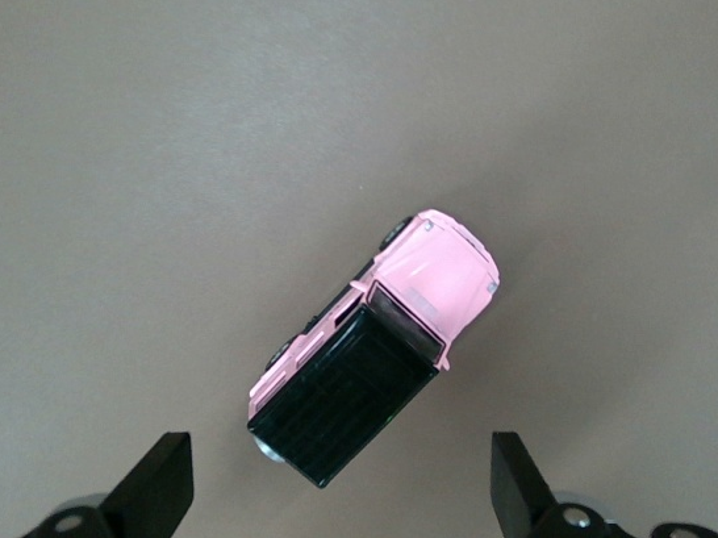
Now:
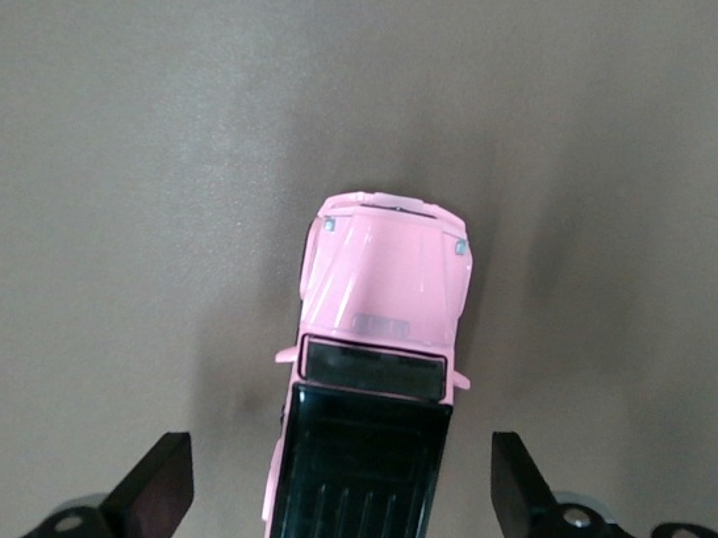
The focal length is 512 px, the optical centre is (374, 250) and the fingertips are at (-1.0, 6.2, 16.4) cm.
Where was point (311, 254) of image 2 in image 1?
[404, 236]
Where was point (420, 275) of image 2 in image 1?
[460, 288]
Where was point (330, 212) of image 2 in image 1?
[432, 219]
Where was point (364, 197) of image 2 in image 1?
[455, 224]
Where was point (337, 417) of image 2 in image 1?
[375, 337]
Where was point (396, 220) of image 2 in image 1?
[466, 247]
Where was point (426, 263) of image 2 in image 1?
[468, 283]
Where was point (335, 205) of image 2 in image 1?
[436, 217]
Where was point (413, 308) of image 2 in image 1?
[444, 304]
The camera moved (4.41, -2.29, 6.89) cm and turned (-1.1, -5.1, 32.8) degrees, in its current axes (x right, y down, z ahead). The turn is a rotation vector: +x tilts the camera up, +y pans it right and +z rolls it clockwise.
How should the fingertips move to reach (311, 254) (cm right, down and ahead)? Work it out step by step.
In image 1: (404, 236)
Lens distortion: small
Without the rotation = (404, 236) rotated by (1.1, 5.1, -32.8) degrees = (432, 200)
Parallax in x = 432 − 311 = 121 px
Pixels from centre = 432 − 374 = 58 px
Depth = (focal length × move right − pixels from centre × move ahead) ÷ parallax = (512 × 4.41 − 58 × 6.89) ÷ 121 = (2257.92 − 399.62) ÷ 121 = 1858.3 ÷ 121 = 15.4 cm
Right of the camera = (x − centre x) × depth ÷ focal length = (311 − 374) × 15.4 ÷ 512 = -1.9 cm
Down from the camera = (y − centre y) × depth ÷ focal length = (254 − 250) × 15.4 ÷ 512 = 0.1 cm
From the fingertips = (right, down, depth) − fingertips = (-1.9, 0.1, 15.4) − (-1.0, 6.2, 16.4) = (-0.9, -6.1, -1.0) cm
Between the fingers? no
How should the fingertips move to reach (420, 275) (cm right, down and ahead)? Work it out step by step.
In image 1: (460, 288)
Lens distortion: small
Without the rotation = (460, 288) rotated by (1.1, 5.1, -32.8) degrees = (510, 213)
Parallax in x = 510 − 420 = 90 px
Pixels from centre = 510 − 374 = 136 px
Depth = (focal length × move right − pixels from centre × move ahead) ÷ parallax = (512 × 4.41 − 136 × 6.89) ÷ 90 = (2257.92 − 937.04) ÷ 90 = 1320.88 ÷ 90 = 14.7 cm
Right of the camera = (x − centre x) × depth ÷ focal length = (420 − 374) × 14.7 ÷ 512 = 1.3 cm
Down from the camera = (y − centre y) × depth ÷ focal length = (275 − 250) × 14.7 ÷ 512 = 0.7 cm
From the fingertips = (right, down, depth) − fingertips = (1.3, 0.7, 14.7) − (-1.0, 6.2, 16.4) = (2.3, -5.5, -1.7) cm
Between the fingers? no
